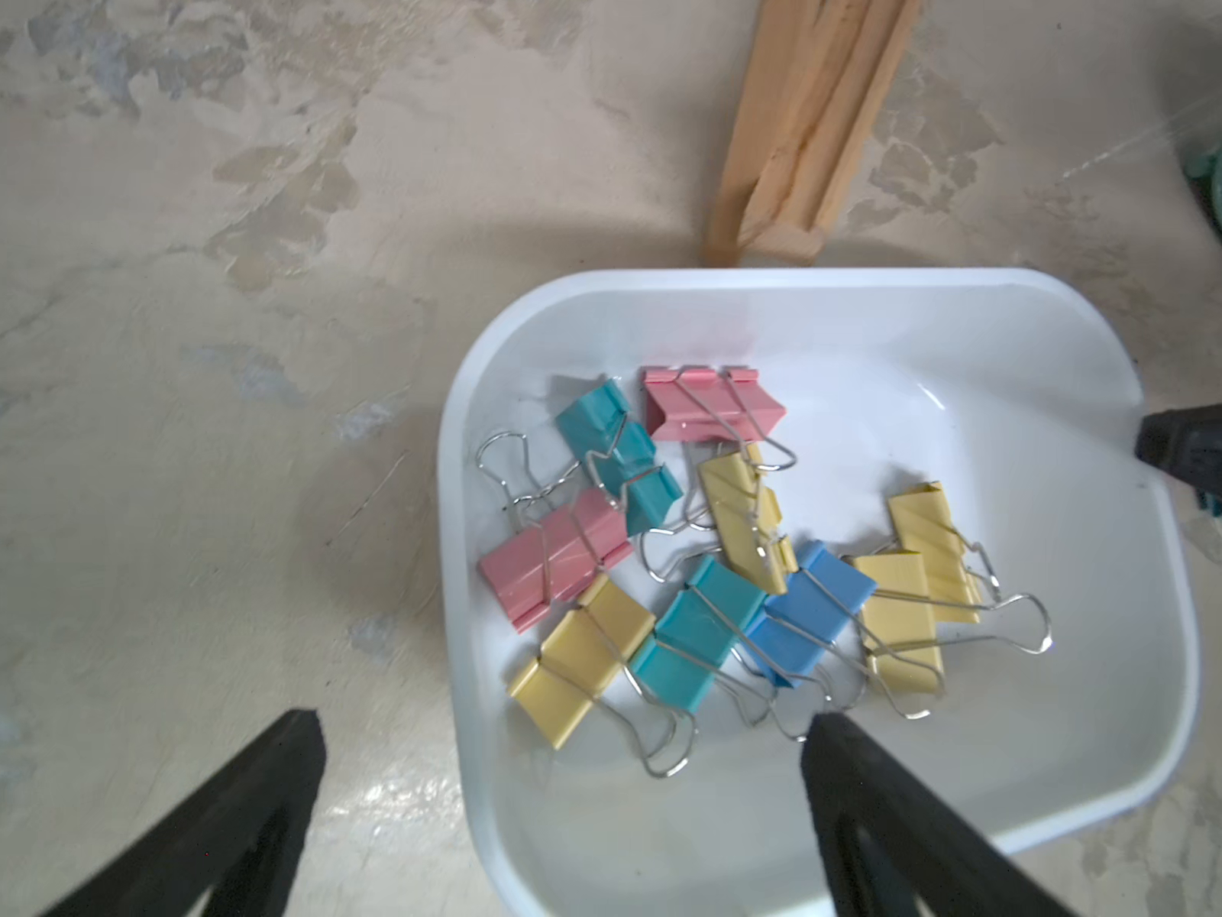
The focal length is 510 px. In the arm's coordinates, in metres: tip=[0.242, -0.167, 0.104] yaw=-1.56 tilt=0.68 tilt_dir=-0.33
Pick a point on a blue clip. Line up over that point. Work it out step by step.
Blue clip: at (596, 425)
Where the gripper would land: (503, 642)
Offset right in the picture ≈ 0.029 m
Offset up in the picture ≈ 0.071 m
Picture right, in the arm's axes = (cos(yaw), sin(yaw)) = (cos(-1.56), sin(-1.56)) = (0.011, -1.000)
Picture up, in the arm's axes = (-sin(yaw), cos(yaw)) = (1.000, 0.011)
Move = offset right * picture right + offset up * picture up = 0.029 * (0.011, -1.000) + 0.071 * (1.000, 0.011) = (0.071, -0.028) m
Goal = tip + move = (0.242, -0.167) + (0.071, -0.028) = (0.313, -0.195) m
Distance to move = sqrt(0.071^2 + (-0.028)^2) = 0.076 m
Lined up before moving (within 0.02 m)? 0.076 >= 0.02, so no
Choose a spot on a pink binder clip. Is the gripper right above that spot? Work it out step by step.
Pink binder clip: at (703, 403)
Where the gripper would land: (503, 642)
Offset right in the picture ≈ 0.070 m
Offset up in the picture ≈ 0.079 m
Picture right, in the arm's axes = (cos(yaw), sin(yaw)) = (cos(-1.56), sin(-1.56)) = (0.011, -1.000)
Picture up, in the arm's axes = (-sin(yaw), cos(yaw)) = (1.000, 0.011)
Move = offset right * picture right + offset up * picture up = 0.070 * (0.011, -1.000) + 0.079 * (1.000, 0.011) = (0.080, -0.069) m
Goal = tip + move = (0.242, -0.167) + (0.080, -0.069) = (0.322, -0.236) m
Distance to move = sqrt(0.080^2 + (-0.069)^2) = 0.106 m
Lined up (within 0.02 m)? 0.106 >= 0.02, so no
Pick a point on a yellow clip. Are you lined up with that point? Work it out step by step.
Yellow clip: at (728, 475)
Where the gripper would land: (503, 642)
Offset right in the picture ≈ 0.081 m
Offset up in the picture ≈ 0.055 m
Picture right, in the arm's axes = (cos(yaw), sin(yaw)) = (cos(-1.56), sin(-1.56)) = (0.011, -1.000)
Picture up, in the arm's axes = (-sin(yaw), cos(yaw)) = (1.000, 0.011)
Move = offset right * picture right + offset up * picture up = 0.081 * (0.011, -1.000) + 0.055 * (1.000, 0.011) = (0.056, -0.080) m
Goal = tip + move = (0.242, -0.167) + (0.056, -0.080) = (0.298, -0.247) m
Distance to move = sqrt(0.056^2 + (-0.080)^2) = 0.098 m
Lined up (within 0.02 m)? 0.098 >= 0.02, so no
